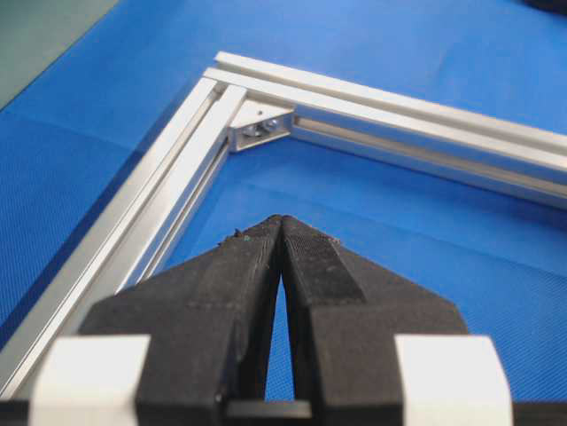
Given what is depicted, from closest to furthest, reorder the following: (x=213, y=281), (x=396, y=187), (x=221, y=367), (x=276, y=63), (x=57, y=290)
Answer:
(x=221, y=367) < (x=213, y=281) < (x=57, y=290) < (x=396, y=187) < (x=276, y=63)

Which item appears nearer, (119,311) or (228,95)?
(119,311)

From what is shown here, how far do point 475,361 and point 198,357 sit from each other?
1.32 inches

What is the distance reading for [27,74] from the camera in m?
0.36

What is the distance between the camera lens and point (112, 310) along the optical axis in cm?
7.8

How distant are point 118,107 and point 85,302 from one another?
0.15 m

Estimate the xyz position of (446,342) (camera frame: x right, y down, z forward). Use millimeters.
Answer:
(22, 17, 71)

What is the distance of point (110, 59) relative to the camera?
1.226 feet

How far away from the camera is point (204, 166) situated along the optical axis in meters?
0.29

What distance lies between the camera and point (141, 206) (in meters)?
0.26

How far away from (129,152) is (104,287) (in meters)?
0.11

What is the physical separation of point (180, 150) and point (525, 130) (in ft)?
0.62

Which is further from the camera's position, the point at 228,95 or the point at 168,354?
the point at 228,95

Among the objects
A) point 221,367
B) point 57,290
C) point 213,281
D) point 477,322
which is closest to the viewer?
point 221,367

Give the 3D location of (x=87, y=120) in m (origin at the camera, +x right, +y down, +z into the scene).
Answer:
(-0.110, -0.052, 0.333)

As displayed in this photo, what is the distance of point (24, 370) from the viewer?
201 mm

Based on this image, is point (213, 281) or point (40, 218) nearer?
point (213, 281)

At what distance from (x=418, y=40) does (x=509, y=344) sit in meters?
0.24

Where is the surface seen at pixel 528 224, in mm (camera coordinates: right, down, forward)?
(138, 8, 304)

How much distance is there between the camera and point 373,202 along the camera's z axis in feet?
1.00

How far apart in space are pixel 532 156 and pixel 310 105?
0.12 meters

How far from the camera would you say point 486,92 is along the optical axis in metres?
0.38

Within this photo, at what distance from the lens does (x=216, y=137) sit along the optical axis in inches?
11.52
